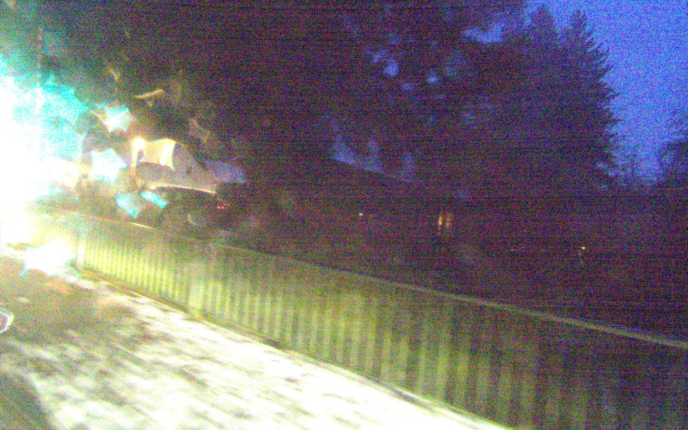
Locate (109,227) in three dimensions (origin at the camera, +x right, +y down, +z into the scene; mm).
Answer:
(-4009, 46, 6008)

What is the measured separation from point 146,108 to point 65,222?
2640 mm

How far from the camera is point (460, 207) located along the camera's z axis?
13935 mm

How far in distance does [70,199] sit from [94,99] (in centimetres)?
254

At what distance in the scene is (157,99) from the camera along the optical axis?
5.89 meters

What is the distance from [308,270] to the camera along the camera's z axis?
251 inches

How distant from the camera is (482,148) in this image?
4.76 m

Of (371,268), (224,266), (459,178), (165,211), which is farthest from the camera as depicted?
(165,211)

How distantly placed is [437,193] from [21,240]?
8.51m

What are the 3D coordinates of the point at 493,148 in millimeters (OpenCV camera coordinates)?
(2115, -1045, 5067)

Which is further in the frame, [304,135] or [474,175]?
[304,135]

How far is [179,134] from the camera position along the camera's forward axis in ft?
40.4

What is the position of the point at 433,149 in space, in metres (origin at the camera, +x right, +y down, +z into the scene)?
(1.59, -1.31, 6.42)

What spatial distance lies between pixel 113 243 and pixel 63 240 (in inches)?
51.1

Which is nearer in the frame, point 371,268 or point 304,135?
point 371,268

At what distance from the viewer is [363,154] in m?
6.85

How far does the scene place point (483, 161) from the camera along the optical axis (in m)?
5.16

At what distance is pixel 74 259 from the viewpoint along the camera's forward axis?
609cm

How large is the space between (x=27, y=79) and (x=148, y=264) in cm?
1364

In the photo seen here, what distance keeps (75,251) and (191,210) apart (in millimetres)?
3132

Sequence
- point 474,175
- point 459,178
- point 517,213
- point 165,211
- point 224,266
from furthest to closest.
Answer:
point 165,211 > point 224,266 > point 517,213 > point 459,178 > point 474,175

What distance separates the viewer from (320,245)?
6.59m

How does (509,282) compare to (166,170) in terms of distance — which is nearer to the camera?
(509,282)
